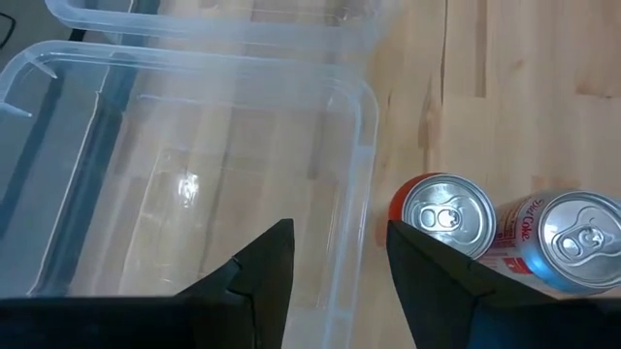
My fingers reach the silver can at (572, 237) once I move 13.8 cm to the right, 3.7 cm down and 5.9 cm forward.
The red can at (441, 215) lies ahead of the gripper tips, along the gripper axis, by 7.1 cm.
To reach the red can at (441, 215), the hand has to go right.
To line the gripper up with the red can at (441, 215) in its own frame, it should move 6.6 cm to the right and 2.9 cm down.
